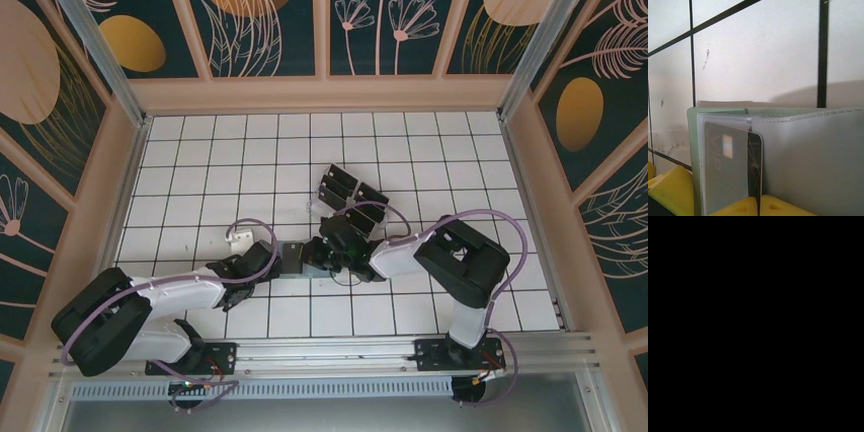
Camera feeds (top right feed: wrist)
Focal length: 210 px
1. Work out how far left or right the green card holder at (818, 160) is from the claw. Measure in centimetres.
Right: 2 cm
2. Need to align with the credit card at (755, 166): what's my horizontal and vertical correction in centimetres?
Left: 0 cm, then up: 1 cm
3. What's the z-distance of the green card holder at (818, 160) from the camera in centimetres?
8 cm
